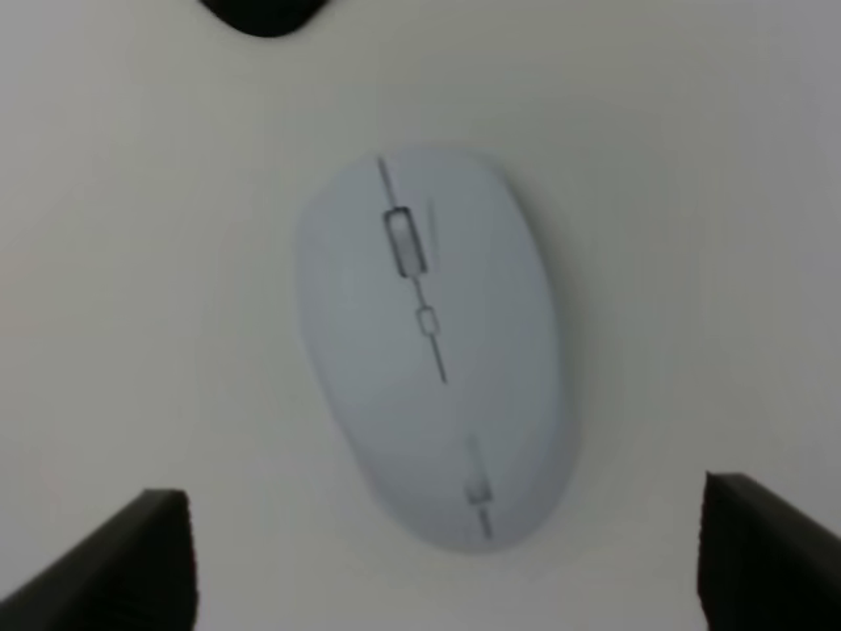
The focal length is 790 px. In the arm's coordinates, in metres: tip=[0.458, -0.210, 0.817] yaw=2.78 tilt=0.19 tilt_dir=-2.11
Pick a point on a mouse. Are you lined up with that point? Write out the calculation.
Mouse: pixel (429, 347)
Going straight down, the gripper lands at: (427, 391)
Gap right in the picture ≈ 0.001 m
Gap up in the picture ≈ 0.010 m
Picture right, in the arm's axes = (cos(yaw), sin(yaw)) = (cos(2.78), sin(2.78)) = (-0.935, 0.354)
Picture up, in the arm's axes = (-sin(yaw), cos(yaw)) = (-0.354, -0.935)
Move = gap right × picture right + gap up × picture up = 0.001 × (-0.935, 0.354) + 0.010 × (-0.354, -0.935) = (-0.004, -0.009) m
New position = tip + move = (0.458, -0.210) + (-0.004, -0.009) = (0.454, -0.219) m
Distance to move = √((-0.004)² + (-0.009)²) = 0.010 m
Lined up (within 0.02 m)? 0.010 < 0.02, so yes
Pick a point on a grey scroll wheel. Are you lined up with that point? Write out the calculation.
Grey scroll wheel: pixel (401, 245)
Going straight down, the gripper lands at: (427, 391)
Gap right in the picture ≈ -0.005 m
Gap up in the picture ≈ 0.033 m
Picture right, in the arm's axes = (cos(yaw), sin(yaw)) = (cos(2.78), sin(2.78)) = (-0.935, 0.354)
Picture up, in the arm's axes = (-sin(yaw), cos(yaw)) = (-0.354, -0.935)
Move = gap right × picture right + gap up × picture up = -0.005 × (-0.935, 0.354) + 0.033 × (-0.354, -0.935) = (-0.007, -0.033) m
New position = tip + move = (0.458, -0.210) + (-0.007, -0.033) = (0.451, -0.243) m
Distance to move = √((-0.007)² + (-0.033)²) = 0.034 m
Lined up (within 0.02 m)? 0.034 ≥ 0.02, so no
